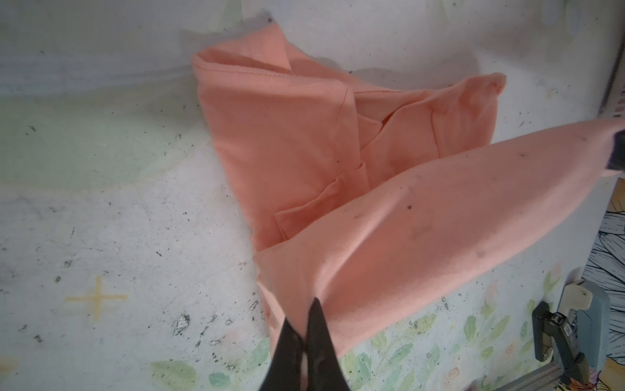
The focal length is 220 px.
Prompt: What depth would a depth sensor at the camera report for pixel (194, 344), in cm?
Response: 18.5 cm.

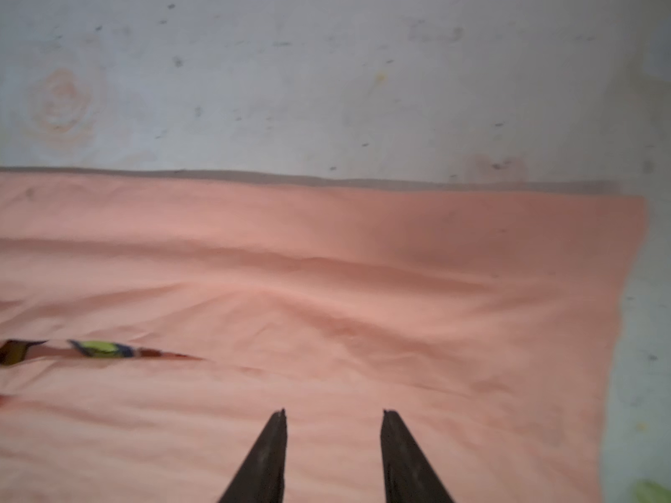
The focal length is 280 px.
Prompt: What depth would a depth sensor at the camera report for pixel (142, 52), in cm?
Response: 17.9 cm.

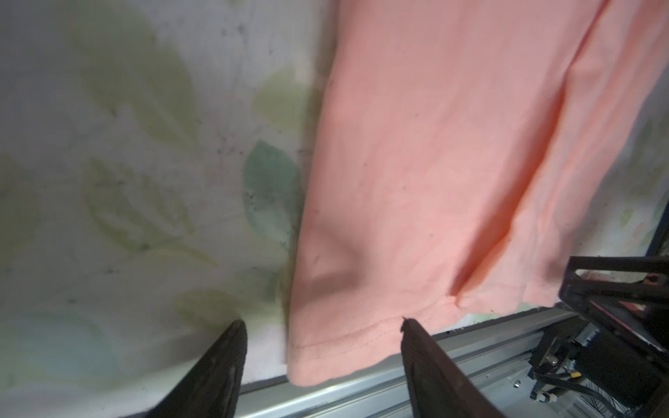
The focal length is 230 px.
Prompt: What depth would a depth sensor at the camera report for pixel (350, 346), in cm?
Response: 12.1 cm.

